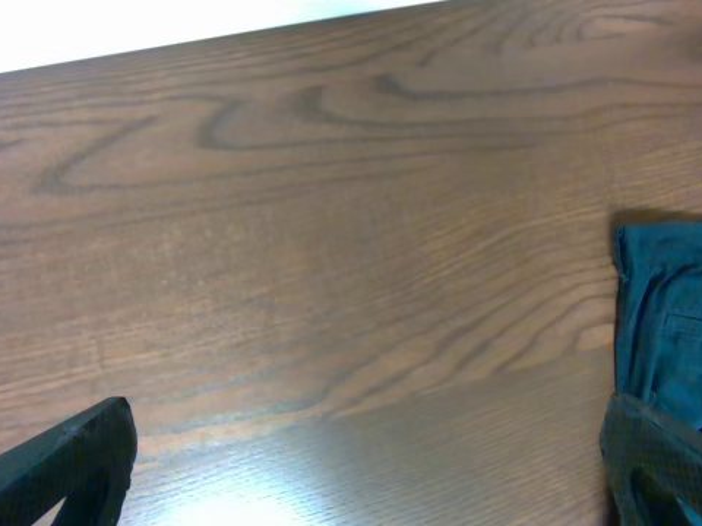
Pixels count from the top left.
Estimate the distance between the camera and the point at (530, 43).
45.0cm.
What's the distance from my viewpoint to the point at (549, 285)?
41.9cm or so.
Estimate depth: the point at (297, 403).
Around 39.2cm.
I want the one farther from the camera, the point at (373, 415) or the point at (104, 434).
That would be the point at (373, 415).
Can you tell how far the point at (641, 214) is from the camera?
That's 43.4cm.
